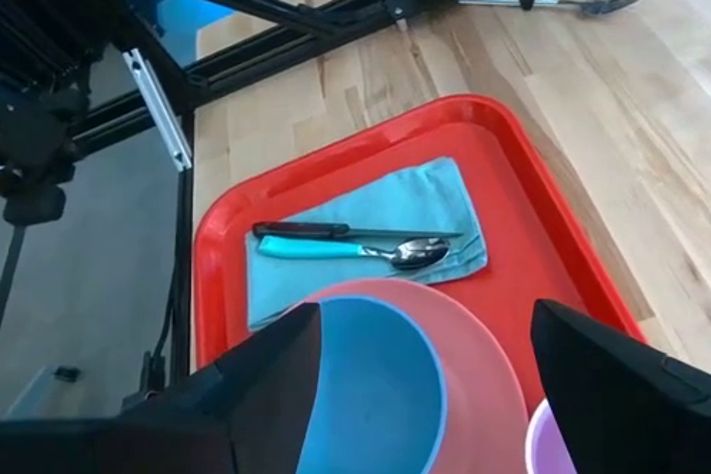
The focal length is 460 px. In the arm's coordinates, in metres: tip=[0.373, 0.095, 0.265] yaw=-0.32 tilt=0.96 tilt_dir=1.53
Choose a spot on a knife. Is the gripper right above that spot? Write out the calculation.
Knife: at (293, 230)
Where the gripper would land: (521, 436)
Error right in the picture ≈ -0.201 m
Error up in the picture ≈ 0.212 m
Picture right, in the arm's axes = (cos(yaw), sin(yaw)) = (cos(-0.32), sin(-0.32)) = (0.949, -0.315)
Picture up, in the arm's axes = (-sin(yaw), cos(yaw)) = (0.315, 0.949)
Move = error right × picture right + error up × picture up = -0.201 × (0.949, -0.315) + 0.212 × (0.315, 0.949) = (-0.124, 0.265) m
Target = tip + move = (0.373, 0.095) + (-0.124, 0.265) = (0.249, 0.360) m
Distance to move = √((-0.124)² + 0.265²) = 0.293 m
Lined up (within 0.02 m)? 0.293 ≥ 0.02, so no
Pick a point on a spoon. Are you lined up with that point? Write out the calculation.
Spoon: at (417, 253)
Where the gripper would land: (521, 436)
Error right in the picture ≈ -0.075 m
Error up in the picture ≈ 0.167 m
Picture right, in the arm's axes = (cos(yaw), sin(yaw)) = (cos(-0.32), sin(-0.32)) = (0.949, -0.315)
Picture up, in the arm's axes = (-sin(yaw), cos(yaw)) = (0.315, 0.949)
Move = error right × picture right + error up × picture up = -0.075 × (0.949, -0.315) + 0.167 × (0.315, 0.949) = (-0.019, 0.182) m
Target = tip + move = (0.373, 0.095) + (-0.019, 0.182) = (0.354, 0.277) m
Distance to move = √((-0.019)² + 0.182²) = 0.183 m
Lined up (within 0.02 m)? 0.183 ≥ 0.02, so no
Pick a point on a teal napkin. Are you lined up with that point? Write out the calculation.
Teal napkin: at (417, 200)
Where the gripper would land: (521, 436)
Error right in the picture ≈ -0.073 m
Error up in the picture ≈ 0.224 m
Picture right, in the arm's axes = (cos(yaw), sin(yaw)) = (cos(-0.32), sin(-0.32)) = (0.949, -0.315)
Picture up, in the arm's axes = (-sin(yaw), cos(yaw)) = (0.315, 0.949)
Move = error right × picture right + error up × picture up = -0.073 × (0.949, -0.315) + 0.224 × (0.315, 0.949) = (0.001, 0.236) m
Target = tip + move = (0.373, 0.095) + (0.001, 0.236) = (0.374, 0.331) m
Distance to move = √(0.001² + 0.236²) = 0.236 m
Lined up (within 0.02 m)? 0.236 ≥ 0.02, so no
